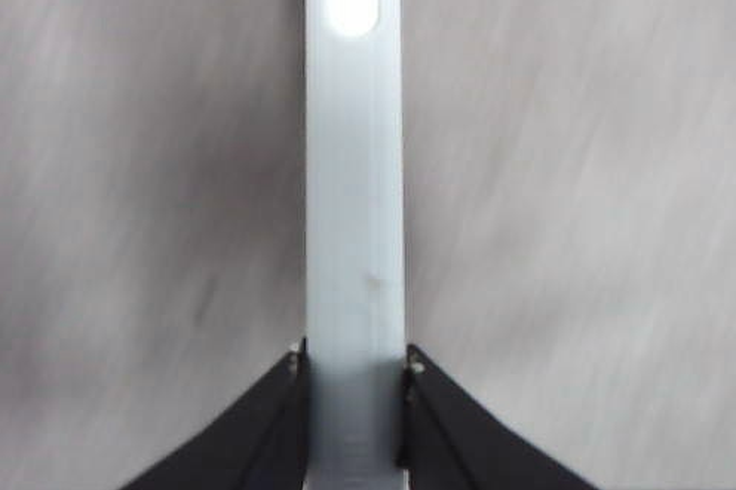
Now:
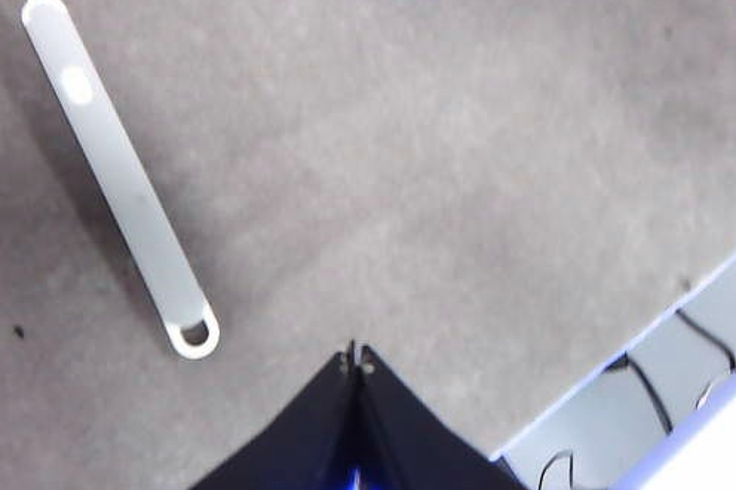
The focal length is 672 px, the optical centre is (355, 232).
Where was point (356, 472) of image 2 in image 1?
on the gripper
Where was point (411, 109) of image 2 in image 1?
out of view
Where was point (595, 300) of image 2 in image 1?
out of view
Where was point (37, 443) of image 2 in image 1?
[203, 410]
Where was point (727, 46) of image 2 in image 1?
out of view
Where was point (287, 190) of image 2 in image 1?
[560, 213]
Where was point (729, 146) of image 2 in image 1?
out of view
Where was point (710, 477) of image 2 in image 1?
out of view
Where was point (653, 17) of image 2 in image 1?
out of view
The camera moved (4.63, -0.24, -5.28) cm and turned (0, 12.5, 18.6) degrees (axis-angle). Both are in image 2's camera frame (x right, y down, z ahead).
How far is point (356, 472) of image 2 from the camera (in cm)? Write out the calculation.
Match in image 1: it moves with the camera, so can't triangulate
Estimated depth ≈ 11.8 cm
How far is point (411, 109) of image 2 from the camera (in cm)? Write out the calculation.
Match in image 1: out of view, so can't triangulate
Estimated depth ≈ 34.7 cm
